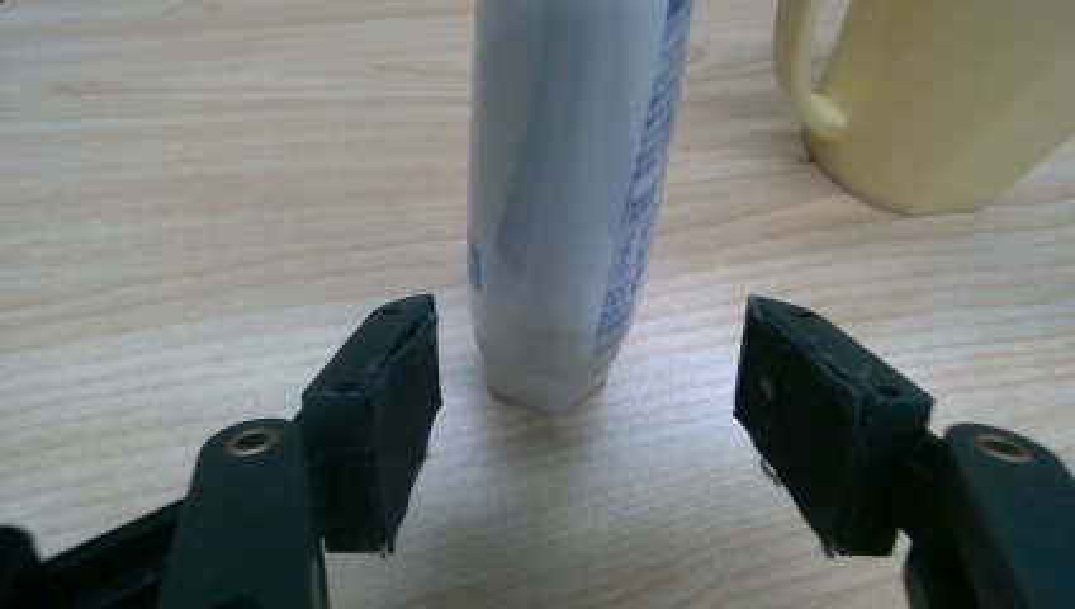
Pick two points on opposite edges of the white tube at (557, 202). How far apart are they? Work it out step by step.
Actual size ~ 3.2 cm
Edge pixels: (469, 200), (657, 206)
Size in the image = sqrt((657 - 469)**2 + (206 - 200)**2) = 188 px
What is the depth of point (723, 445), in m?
0.140
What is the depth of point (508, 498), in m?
0.129
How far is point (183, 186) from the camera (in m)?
0.178
